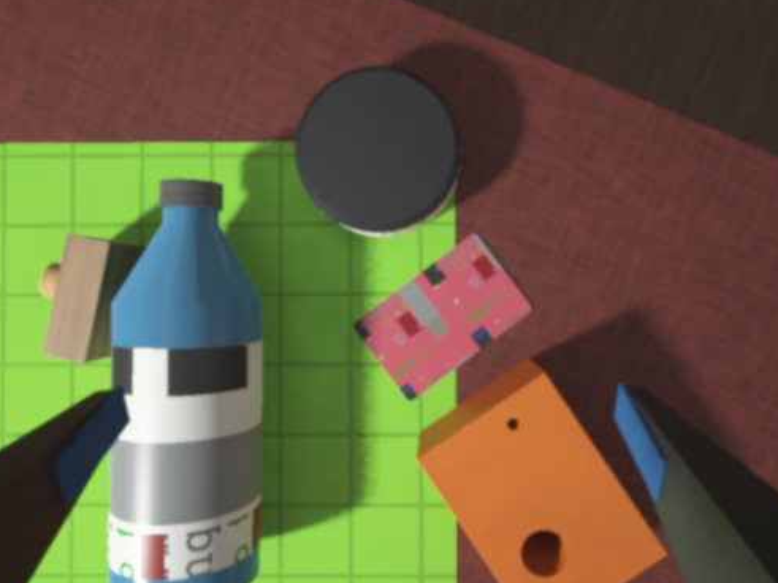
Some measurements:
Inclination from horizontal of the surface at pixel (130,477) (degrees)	22
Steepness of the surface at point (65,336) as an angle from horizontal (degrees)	0
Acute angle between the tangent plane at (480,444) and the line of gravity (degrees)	90
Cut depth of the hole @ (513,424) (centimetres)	1.0
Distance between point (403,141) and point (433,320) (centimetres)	9.9
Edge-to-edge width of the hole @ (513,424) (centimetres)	0.6
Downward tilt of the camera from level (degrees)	85
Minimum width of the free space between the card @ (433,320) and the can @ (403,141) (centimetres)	2.0
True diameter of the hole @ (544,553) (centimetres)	2.2
